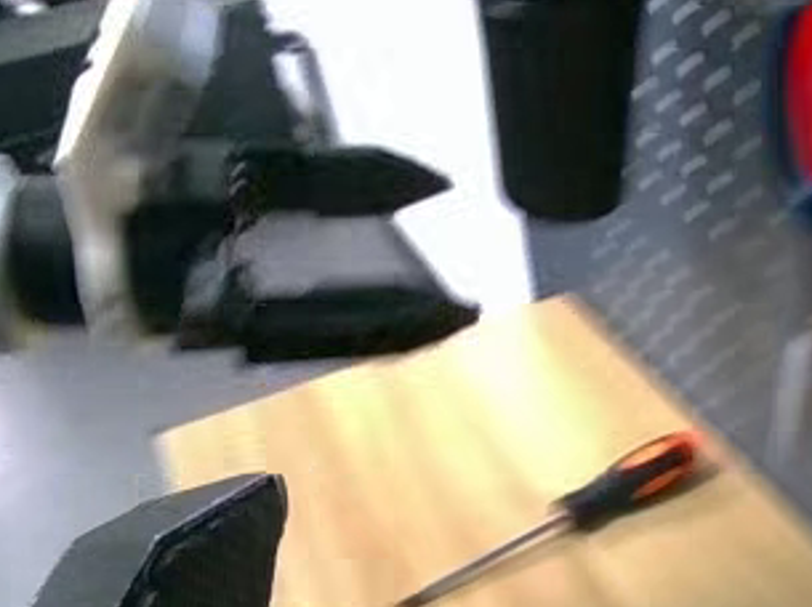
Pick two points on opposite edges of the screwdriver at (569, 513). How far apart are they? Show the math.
Actual size ≈ 15.5 cm
Opposite edges: (429, 584), (698, 449)
Size in pixels = √((698 - 429)² + (584 - 449)²) = 301 px
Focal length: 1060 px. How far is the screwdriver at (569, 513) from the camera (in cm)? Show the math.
Depth = focal length × actual size / size in pixels = 1060 × 15.5 / 301 = 54.6 cm
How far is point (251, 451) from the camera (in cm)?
63.2
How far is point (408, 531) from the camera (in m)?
0.55
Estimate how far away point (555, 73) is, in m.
0.40
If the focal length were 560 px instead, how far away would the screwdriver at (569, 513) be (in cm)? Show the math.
Depth = focal length × actual size / size in pixels = 560 × 15.5 / 301 = 28.8 cm
